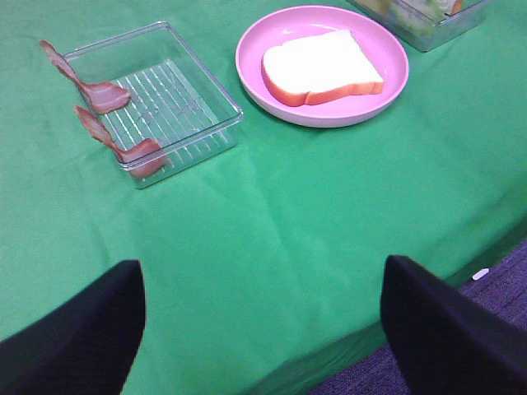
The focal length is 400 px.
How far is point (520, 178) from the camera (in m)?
0.436
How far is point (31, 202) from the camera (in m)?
0.407
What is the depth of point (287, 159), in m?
0.443
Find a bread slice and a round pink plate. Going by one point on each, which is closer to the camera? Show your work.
Bread slice: pixel (324, 67), depth ≈ 49.3 cm
Round pink plate: pixel (284, 25), depth ≈ 55.3 cm
Depths: 49.3 < 55.3
Closer to the camera: bread slice
